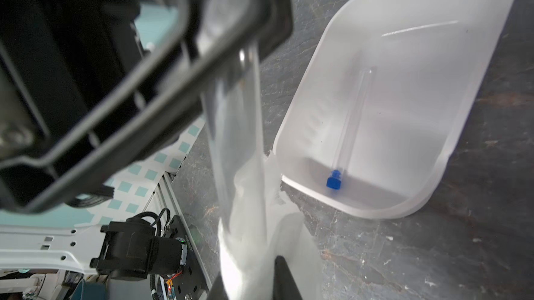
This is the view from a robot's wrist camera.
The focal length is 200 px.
From the fingertips, the distance to the white tray @ [373, 215] comes to 11.6 centimetres.
